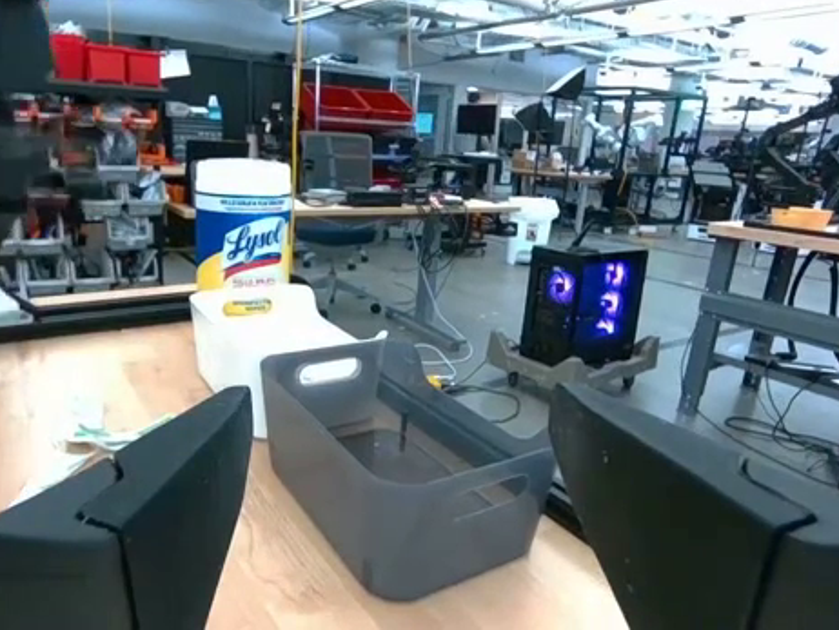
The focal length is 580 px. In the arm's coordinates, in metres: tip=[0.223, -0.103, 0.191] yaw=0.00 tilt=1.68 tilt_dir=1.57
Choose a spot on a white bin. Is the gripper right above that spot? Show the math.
White bin: at (246, 345)
Going straight down, the gripper lands: below the image
Offset right in the image ~ -0.094 m
Offset up in the image ~ 0.406 m
Image right, in the arm's axes = (cos(yaw), sin(yaw)) = (cos(0.00), sin(0.00)) = (1.000, 0.000)
Image up, in the arm's axes = (-sin(yaw), cos(yaw)) = (0.000, 1.000)
Move = offset right * image right + offset up * image up = -0.094 * (1.000, 0.000) + 0.406 * (0.000, 1.000) = (-0.094, 0.406) m
Target = tip + move = (0.223, -0.103) + (-0.094, 0.406) = (0.129, 0.303) m
Distance to move = sqrt((-0.094)**2 + 0.406**2) = 0.417 m
Lined up (within 0.02 m)? 0.417 >= 0.02, so no
